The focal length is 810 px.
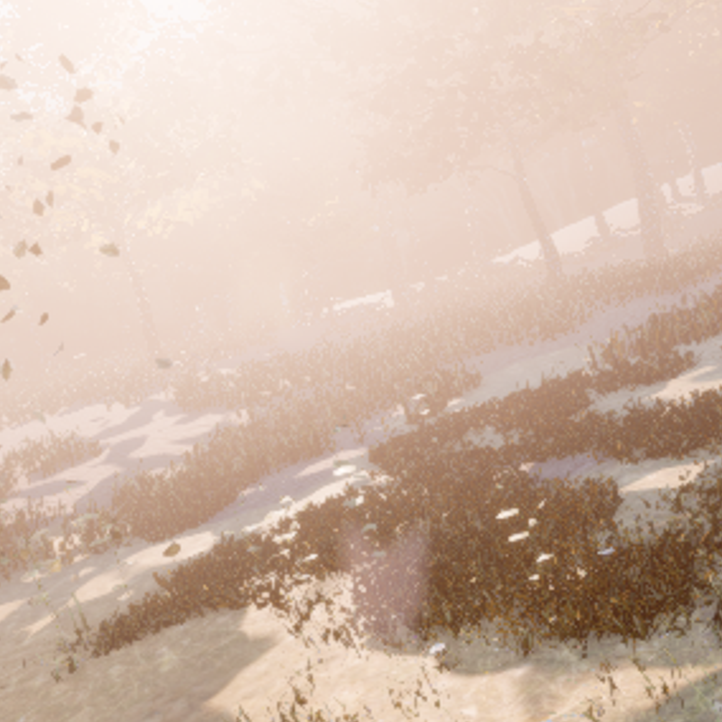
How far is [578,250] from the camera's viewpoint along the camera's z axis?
81579 millimetres

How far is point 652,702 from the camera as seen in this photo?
760cm

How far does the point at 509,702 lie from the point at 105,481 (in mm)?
26820

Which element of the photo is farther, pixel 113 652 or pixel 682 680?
pixel 113 652

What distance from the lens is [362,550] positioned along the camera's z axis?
1482 cm

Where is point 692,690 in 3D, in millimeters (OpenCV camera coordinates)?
(3079, 3100, 7588)

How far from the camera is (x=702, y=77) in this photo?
71584mm

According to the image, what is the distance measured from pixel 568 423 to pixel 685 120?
69.1 meters

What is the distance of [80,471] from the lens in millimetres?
34390

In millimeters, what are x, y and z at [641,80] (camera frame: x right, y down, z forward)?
(23593, -23514, 72515)

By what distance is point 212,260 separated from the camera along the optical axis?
74.9 meters

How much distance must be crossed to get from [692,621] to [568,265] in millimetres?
62302

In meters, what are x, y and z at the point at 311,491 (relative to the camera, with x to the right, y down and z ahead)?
(-1.47, 3.81, 22.99)

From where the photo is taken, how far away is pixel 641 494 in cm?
1352

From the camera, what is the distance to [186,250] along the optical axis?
3121 inches

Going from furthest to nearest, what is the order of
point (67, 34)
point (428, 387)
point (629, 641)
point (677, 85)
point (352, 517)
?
point (677, 85) > point (67, 34) > point (428, 387) > point (352, 517) > point (629, 641)

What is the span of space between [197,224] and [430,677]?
71621 mm

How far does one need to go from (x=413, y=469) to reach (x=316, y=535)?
448 cm

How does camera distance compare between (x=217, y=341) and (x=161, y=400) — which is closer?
(x=161, y=400)

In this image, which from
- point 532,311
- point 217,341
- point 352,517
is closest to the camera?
point 352,517

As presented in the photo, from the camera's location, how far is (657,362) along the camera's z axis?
23275mm

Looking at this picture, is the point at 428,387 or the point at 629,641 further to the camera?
the point at 428,387

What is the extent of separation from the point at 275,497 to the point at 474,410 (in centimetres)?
681
